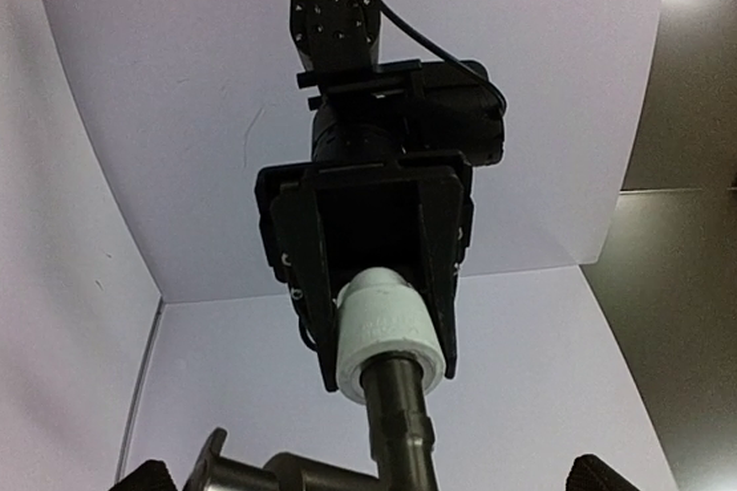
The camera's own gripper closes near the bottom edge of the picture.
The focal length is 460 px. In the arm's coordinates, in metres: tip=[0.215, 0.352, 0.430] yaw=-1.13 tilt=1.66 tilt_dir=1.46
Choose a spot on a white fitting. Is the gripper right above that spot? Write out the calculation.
White fitting: pixel (383, 315)
Going straight down, the gripper lands at: (373, 486)
Error right in the picture ≈ -0.057 m (measured in the arm's xy plane; from this camera angle, the point appears right of the landing spot)
Error up in the picture ≈ 0.031 m
Picture right, in the arm's axes = (cos(yaw), sin(yaw)) = (cos(-1.13), sin(-1.13)) = (0.427, -0.904)
Picture up, in the arm's axes = (-sin(yaw), cos(yaw)) = (0.904, 0.427)
Move = error right * picture right + error up * picture up = -0.057 * (0.427, -0.904) + 0.031 * (0.904, 0.427) = (0.004, 0.065) m
Target = tip + move = (0.215, 0.352) + (0.004, 0.065) = (0.219, 0.417) m
Distance to move = sqrt(0.004^2 + 0.065^2) = 0.065 m
Lined up (within 0.02 m)? 0.065 >= 0.02, so no
